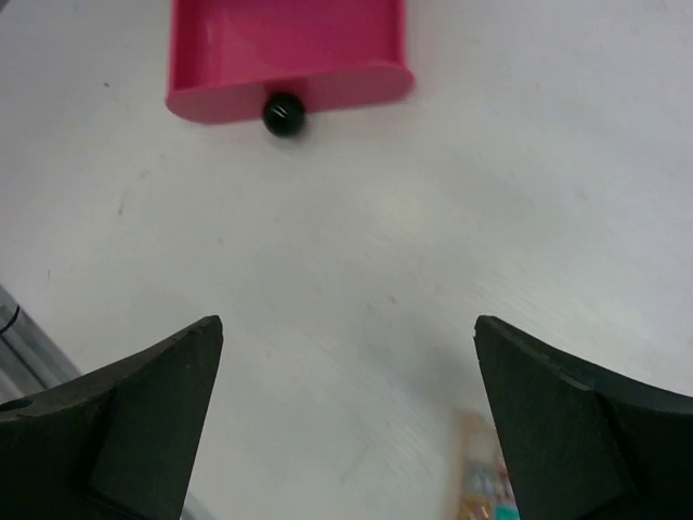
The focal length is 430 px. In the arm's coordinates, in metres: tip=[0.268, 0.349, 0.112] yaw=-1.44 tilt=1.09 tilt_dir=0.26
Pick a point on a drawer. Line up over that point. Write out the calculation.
Drawer: pixel (287, 54)
Spot straight below the gripper: (395, 344)
Offset right in the picture ~ -0.074 m
Offset up in the picture ~ 0.219 m
Picture right, in the arm's axes = (cos(yaw), sin(yaw)) = (cos(-1.44), sin(-1.44)) = (0.130, -0.991)
Picture up, in the arm's axes = (-sin(yaw), cos(yaw)) = (0.991, 0.130)
Move = offset right * picture right + offset up * picture up = -0.074 * (0.130, -0.991) + 0.219 * (0.991, 0.130) = (0.207, 0.102) m
Goal = tip + move = (0.268, 0.349) + (0.207, 0.102) = (0.475, 0.451) m
Length of the move = sqrt(0.207**2 + 0.102**2) = 0.231 m
Lined up before the move (within 0.02 m)? 0.231 >= 0.02, so no
